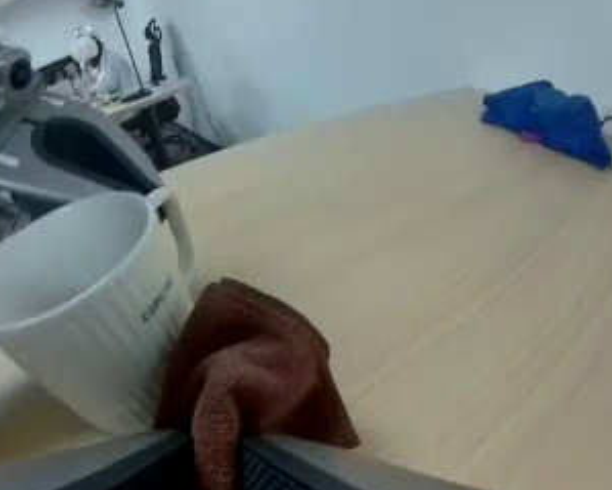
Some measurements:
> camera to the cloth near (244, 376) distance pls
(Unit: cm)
about 10.3 centimeters
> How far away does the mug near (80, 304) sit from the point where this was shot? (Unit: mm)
about 80 millimeters
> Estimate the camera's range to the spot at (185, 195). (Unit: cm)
about 34.6 centimeters
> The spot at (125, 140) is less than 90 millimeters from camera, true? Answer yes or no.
no
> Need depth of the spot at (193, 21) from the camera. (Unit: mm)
about 1870 millimeters
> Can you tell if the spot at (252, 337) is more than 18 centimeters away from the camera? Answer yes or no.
no
